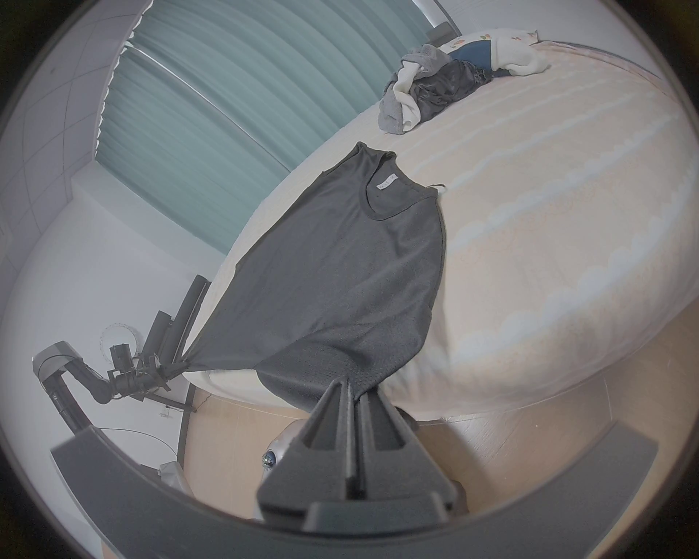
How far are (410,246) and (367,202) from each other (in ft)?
0.392

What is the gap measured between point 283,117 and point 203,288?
2.102 meters

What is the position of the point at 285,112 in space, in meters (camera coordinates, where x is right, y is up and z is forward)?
(-0.507, 1.337, 1.154)

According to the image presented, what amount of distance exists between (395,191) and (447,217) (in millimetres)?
88

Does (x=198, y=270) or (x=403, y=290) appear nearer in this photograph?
(x=403, y=290)

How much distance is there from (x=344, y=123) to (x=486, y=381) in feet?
5.828

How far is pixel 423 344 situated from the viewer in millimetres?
117

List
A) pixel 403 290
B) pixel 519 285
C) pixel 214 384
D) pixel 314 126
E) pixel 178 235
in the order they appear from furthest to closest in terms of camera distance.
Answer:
pixel 178 235
pixel 314 126
pixel 214 384
pixel 403 290
pixel 519 285

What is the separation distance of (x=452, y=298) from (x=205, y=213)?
2577 mm

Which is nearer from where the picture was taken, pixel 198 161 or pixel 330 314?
pixel 330 314

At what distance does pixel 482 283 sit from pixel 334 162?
565 mm

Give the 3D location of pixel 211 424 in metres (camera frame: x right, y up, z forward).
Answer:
(-1.143, -1.206, 1.104)

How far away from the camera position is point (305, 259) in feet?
0.892

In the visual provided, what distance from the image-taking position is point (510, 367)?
88mm

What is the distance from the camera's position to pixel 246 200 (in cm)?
177.4

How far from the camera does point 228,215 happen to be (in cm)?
189.7

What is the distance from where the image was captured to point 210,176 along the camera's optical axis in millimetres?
1493

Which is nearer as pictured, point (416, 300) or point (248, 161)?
point (416, 300)

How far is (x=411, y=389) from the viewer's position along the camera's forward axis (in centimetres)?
12.5

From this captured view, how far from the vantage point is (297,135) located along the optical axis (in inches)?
51.97

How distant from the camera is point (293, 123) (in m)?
1.233

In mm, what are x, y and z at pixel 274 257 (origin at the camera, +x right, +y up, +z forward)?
(-154, 45, 372)

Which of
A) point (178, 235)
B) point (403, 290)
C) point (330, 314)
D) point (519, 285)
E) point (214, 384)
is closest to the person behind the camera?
point (519, 285)
